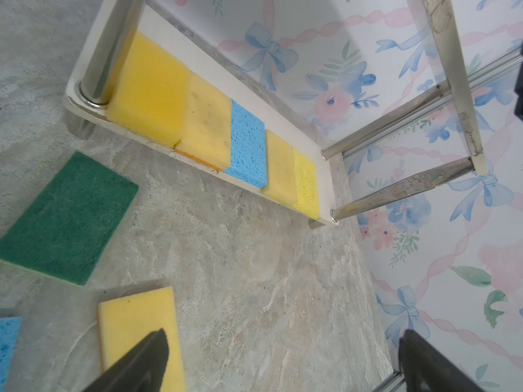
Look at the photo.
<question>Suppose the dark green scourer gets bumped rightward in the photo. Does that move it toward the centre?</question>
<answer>Yes</answer>
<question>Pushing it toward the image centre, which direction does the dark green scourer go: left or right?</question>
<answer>Right</answer>
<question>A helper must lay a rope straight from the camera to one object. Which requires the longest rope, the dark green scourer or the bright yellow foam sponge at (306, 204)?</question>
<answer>The bright yellow foam sponge</answer>
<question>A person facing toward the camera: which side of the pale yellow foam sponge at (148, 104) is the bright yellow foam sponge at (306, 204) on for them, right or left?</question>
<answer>Left</answer>
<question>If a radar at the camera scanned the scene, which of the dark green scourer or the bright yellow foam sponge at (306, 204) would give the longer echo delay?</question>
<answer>The bright yellow foam sponge</answer>
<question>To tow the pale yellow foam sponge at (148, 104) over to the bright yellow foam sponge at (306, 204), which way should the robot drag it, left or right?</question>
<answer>Right</answer>
